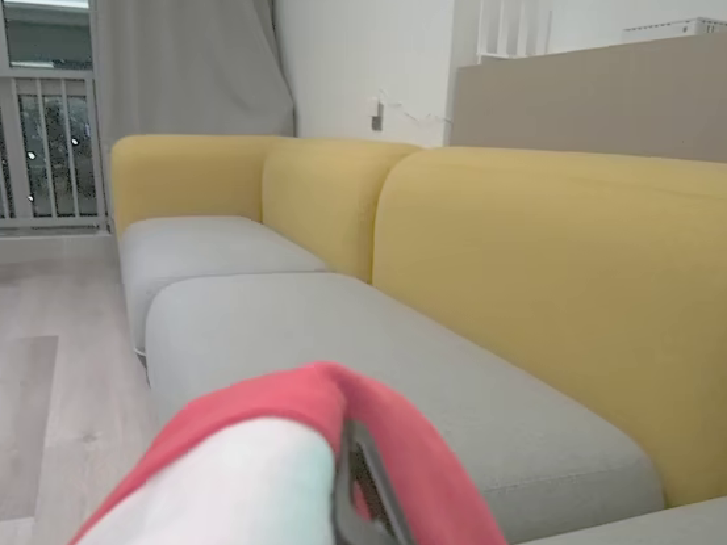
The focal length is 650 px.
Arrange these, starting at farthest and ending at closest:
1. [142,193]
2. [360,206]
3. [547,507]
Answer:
1. [142,193]
2. [360,206]
3. [547,507]

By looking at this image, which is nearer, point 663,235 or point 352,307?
point 663,235

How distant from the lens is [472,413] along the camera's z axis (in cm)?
89.8

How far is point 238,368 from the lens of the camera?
103.0cm

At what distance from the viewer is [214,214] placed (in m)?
2.90

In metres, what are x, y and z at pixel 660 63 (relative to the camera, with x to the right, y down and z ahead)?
(0.563, -0.394, 1.337)

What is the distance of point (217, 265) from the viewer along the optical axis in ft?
5.85

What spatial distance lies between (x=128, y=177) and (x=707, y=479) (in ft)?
8.32

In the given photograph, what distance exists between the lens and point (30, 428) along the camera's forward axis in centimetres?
157.0

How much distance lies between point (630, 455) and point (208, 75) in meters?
3.25

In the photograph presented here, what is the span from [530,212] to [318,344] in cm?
44.3

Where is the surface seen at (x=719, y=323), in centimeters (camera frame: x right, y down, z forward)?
(43.6, 6.5, 83.9)

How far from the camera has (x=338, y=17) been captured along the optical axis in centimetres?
293.3

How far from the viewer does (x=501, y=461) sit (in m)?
0.79

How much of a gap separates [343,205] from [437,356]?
96.1 cm

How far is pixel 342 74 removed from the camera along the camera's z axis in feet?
9.61

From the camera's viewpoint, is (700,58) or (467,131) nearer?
(700,58)

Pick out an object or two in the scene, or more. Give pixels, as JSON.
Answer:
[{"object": "window", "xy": [25, 34]}]
